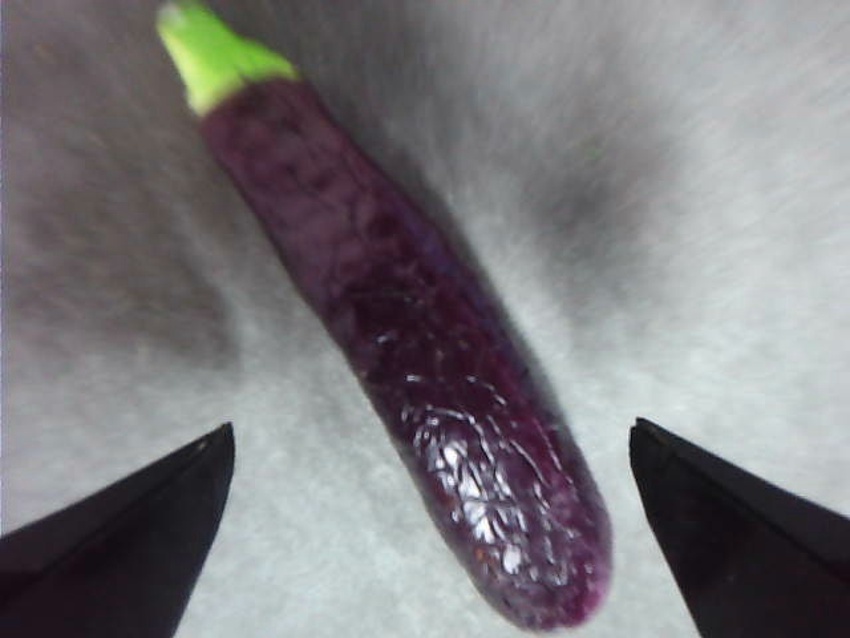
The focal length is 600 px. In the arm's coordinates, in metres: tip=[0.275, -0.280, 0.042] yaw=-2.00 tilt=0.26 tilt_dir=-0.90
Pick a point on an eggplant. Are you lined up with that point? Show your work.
Eggplant: at (425, 387)
Going straight down, the gripper lands at: (434, 441)
Offset right in the image ≈ -0.002 m
Offset up in the image ≈ 0.013 m
Image right, in the arm's axes = (cos(yaw), sin(yaw)) = (cos(-2.00), sin(-2.00)) = (-0.416, -0.909)
Image up, in the arm's axes = (-sin(yaw), cos(yaw)) = (0.909, -0.416)
Move = offset right × image right + offset up × image up = -0.002 × (-0.416, -0.909) + 0.013 × (0.909, -0.416) = (0.013, -0.004) m
New position = tip + move = (0.275, -0.280) + (0.013, -0.004) = (0.288, -0.284) m
Distance to move = √(0.013² + (-0.004)²) = 0.014 m
Lined up (within 0.02 m)? 0.014 < 0.02, so yes
